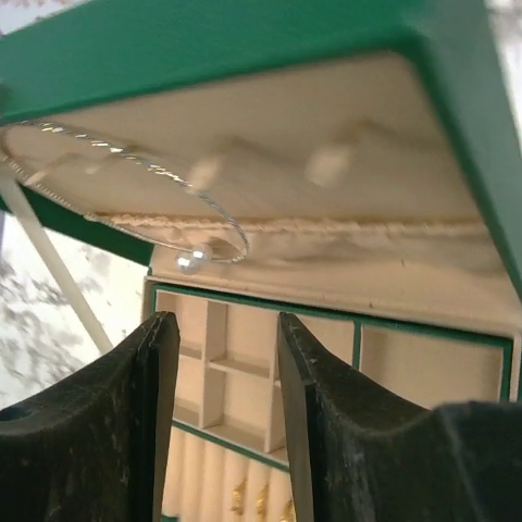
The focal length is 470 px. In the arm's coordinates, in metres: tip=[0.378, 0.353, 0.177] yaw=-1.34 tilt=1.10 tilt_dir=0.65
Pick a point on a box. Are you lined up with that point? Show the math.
Box: at (273, 136)
Spot straight below the gripper: (362, 316)
Offset right in the image ≈ 0.029 m (measured parallel to the ground, though from here the point appears left of the landing spot)
Offset up in the image ≈ 0.050 m
Image right, in the arm's axes = (cos(yaw), sin(yaw)) = (cos(-1.34), sin(-1.34)) = (0.229, -0.973)
Image up, in the arm's axes = (-sin(yaw), cos(yaw)) = (0.973, 0.229)
Move = offset right × image right + offset up × image up = 0.029 × (0.229, -0.973) + 0.050 × (0.973, 0.229) = (0.055, -0.017) m
Target = tip + move = (0.378, 0.353) + (0.055, -0.017) = (0.433, 0.336) m
Length of the move = √(0.055² + (-0.017)²) = 0.058 m
Lined up (within 0.02 m)? 0.058 ≥ 0.02, so no
